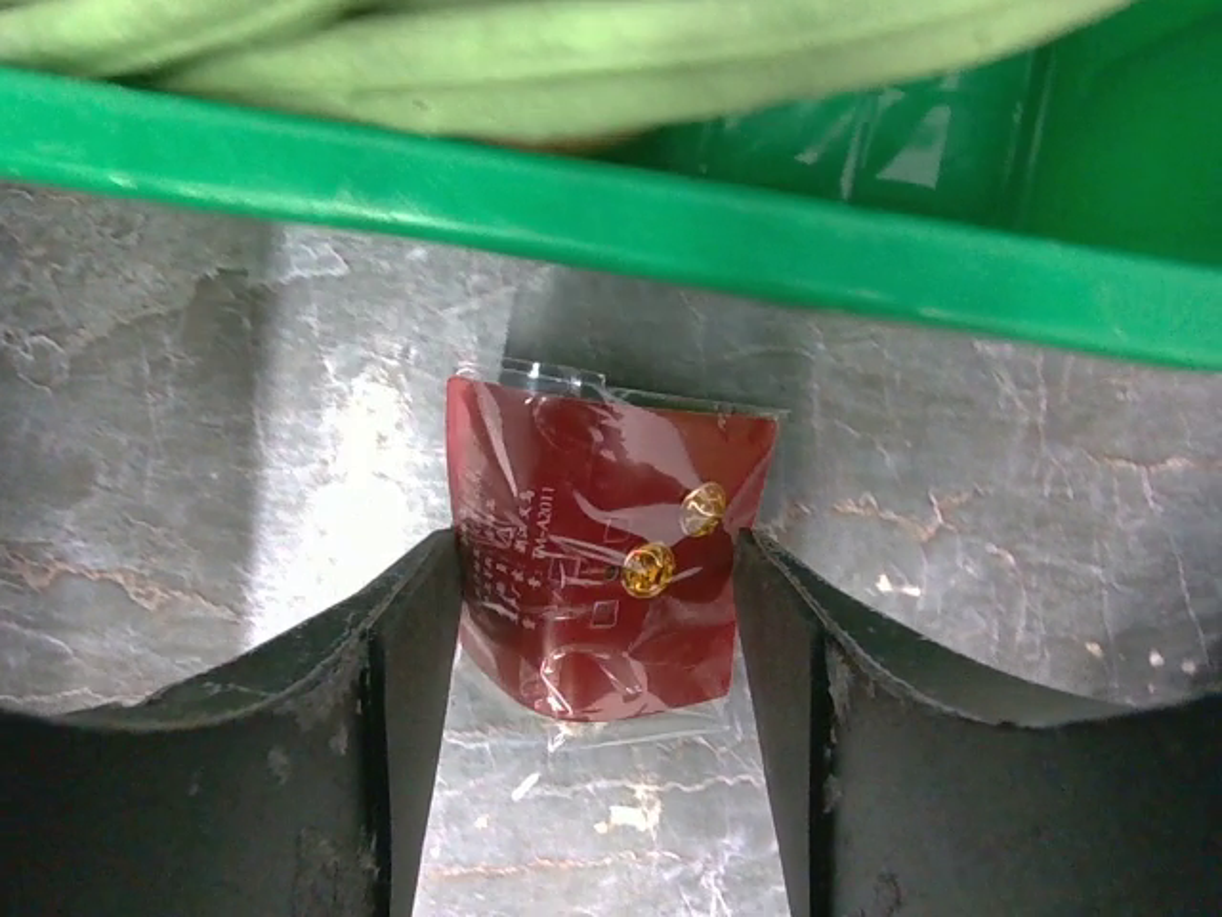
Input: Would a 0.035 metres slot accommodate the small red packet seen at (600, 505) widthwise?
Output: No.
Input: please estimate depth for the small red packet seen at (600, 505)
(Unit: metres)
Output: 0.126
